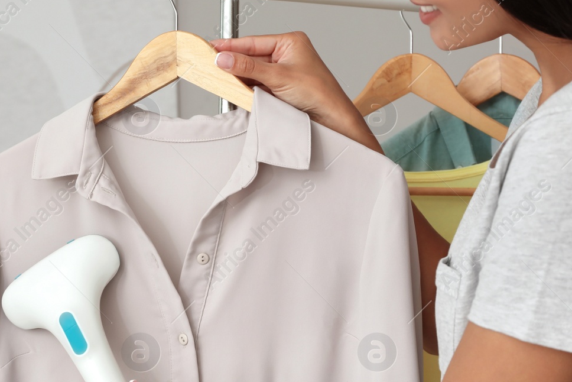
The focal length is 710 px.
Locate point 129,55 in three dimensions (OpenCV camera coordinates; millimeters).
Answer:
(-506, -436, 2301)

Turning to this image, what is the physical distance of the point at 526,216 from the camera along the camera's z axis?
565mm

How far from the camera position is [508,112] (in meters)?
1.38

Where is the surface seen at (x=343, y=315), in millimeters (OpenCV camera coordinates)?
(70, 151, 858)

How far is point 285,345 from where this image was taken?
852 millimetres

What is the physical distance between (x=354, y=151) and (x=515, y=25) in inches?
10.3

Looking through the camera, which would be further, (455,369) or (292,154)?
(292,154)

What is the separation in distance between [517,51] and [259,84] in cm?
173

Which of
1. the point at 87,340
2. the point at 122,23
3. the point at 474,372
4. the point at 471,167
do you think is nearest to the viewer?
the point at 474,372

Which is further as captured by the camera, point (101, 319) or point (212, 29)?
point (212, 29)

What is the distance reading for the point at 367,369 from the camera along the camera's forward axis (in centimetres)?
84

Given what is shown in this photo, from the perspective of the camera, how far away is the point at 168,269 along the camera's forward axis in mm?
873

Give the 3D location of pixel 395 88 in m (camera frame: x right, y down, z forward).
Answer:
(0.19, -0.17, 1.24)

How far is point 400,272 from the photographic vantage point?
82 cm

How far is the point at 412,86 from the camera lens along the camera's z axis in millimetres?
1268

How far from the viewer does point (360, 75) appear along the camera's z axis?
241cm

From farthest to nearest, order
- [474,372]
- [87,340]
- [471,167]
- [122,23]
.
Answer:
[122,23] → [471,167] → [87,340] → [474,372]

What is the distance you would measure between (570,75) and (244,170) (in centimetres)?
36

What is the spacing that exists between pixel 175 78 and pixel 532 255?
461mm

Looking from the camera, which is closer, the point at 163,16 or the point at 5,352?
the point at 5,352

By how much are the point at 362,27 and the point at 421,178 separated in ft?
4.04

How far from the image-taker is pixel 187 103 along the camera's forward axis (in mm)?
2369

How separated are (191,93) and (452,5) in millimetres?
1776
